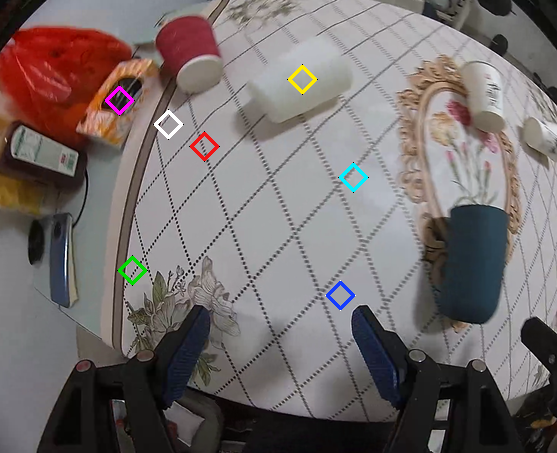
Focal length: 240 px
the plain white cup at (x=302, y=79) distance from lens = 27.7 centimeters
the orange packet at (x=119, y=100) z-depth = 35.2 centimeters
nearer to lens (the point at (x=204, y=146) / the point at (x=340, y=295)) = The point at (x=340, y=295)
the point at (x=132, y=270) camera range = 37.8 centimeters
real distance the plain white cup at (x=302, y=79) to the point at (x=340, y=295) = 31.0 centimeters
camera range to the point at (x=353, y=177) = 34.0 centimeters
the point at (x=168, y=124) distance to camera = 40.8 centimeters
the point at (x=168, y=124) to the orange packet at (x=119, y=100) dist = 13.4 centimeters
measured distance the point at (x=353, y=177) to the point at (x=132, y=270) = 42.1 centimeters
